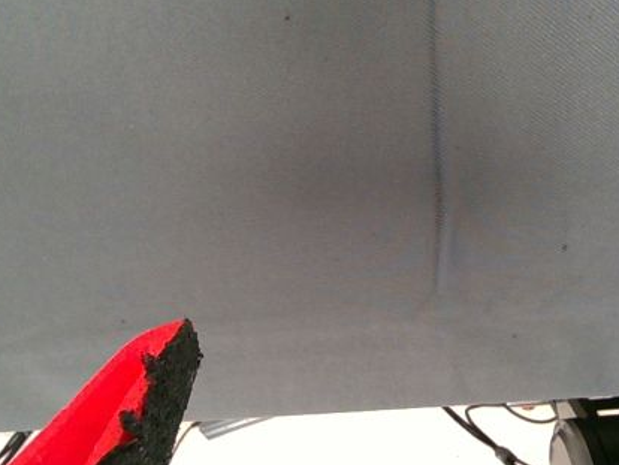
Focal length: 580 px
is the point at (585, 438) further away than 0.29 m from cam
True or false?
true
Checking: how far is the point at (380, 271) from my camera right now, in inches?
8.7 in
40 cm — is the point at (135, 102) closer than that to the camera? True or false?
true
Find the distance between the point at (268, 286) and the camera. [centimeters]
22.9 cm
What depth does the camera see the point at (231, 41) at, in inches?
7.1 in
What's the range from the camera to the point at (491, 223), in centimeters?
20.8 cm
